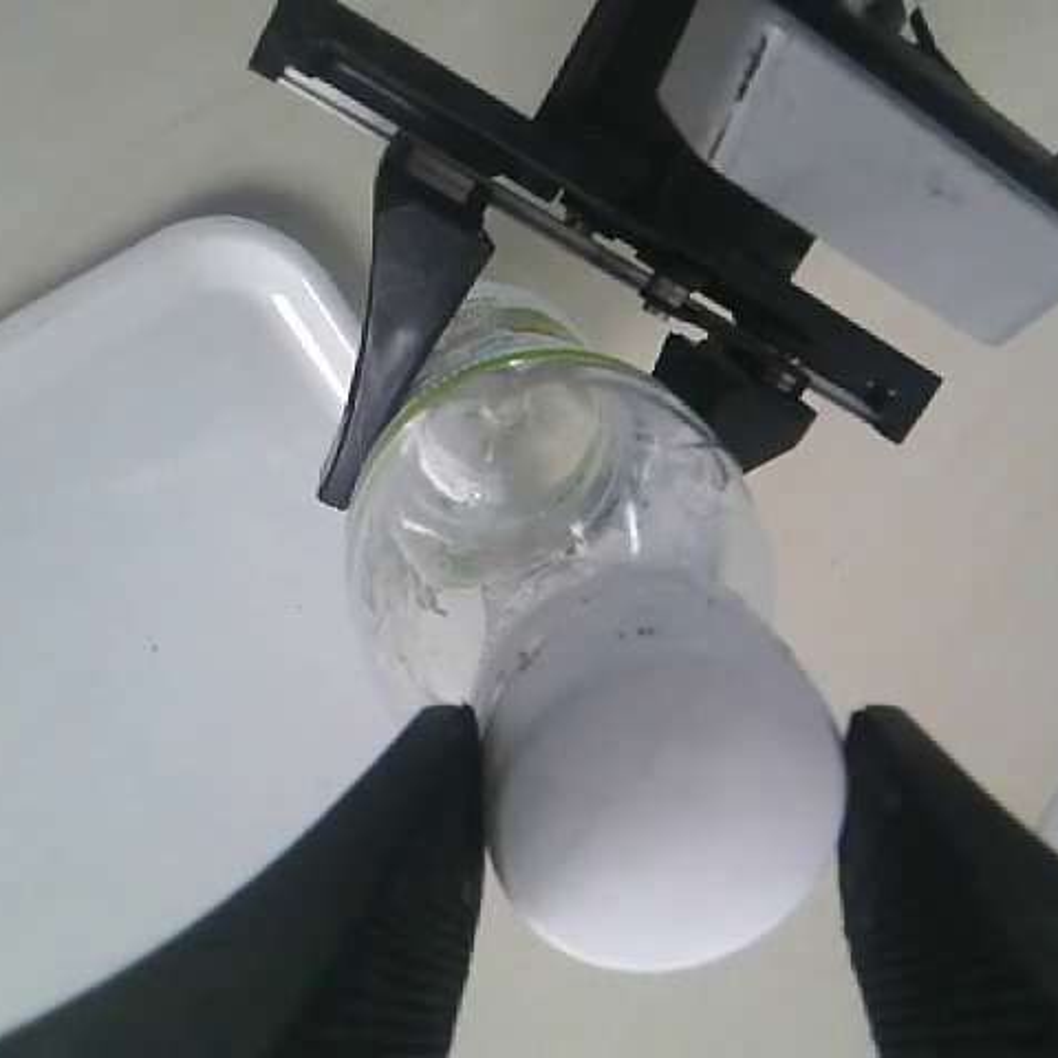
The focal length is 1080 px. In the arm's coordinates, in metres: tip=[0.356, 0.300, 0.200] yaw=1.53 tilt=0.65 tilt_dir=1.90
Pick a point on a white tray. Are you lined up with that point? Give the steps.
White tray: at (157, 726)
Going straight down, the gripper lands at: (666, 793)
Offset right in the picture ≈ -0.006 m
Offset up in the picture ≈ -0.058 m (measured parallel to the ground, though from here the point appears above the landing spot)
Picture right, in the arm's axes = (cos(yaw), sin(yaw)) = (cos(1.53), sin(1.53)) = (0.041, 0.999)
Picture up, in the arm's axes = (-sin(yaw), cos(yaw)) = (-0.999, 0.041)
Move = offset right × picture right + offset up × picture up = -0.006 × (0.041, 0.999) + (-0.058) × (-0.999, 0.041) = (0.058, -0.008) m
Target = tip + move = (0.356, 0.300) + (0.058, -0.008) = (0.414, 0.292) m
Distance to move = √(0.058² + (-0.008)²) = 0.059 m
Lined up (within 0.02 m)? 0.059 ≥ 0.02, so no
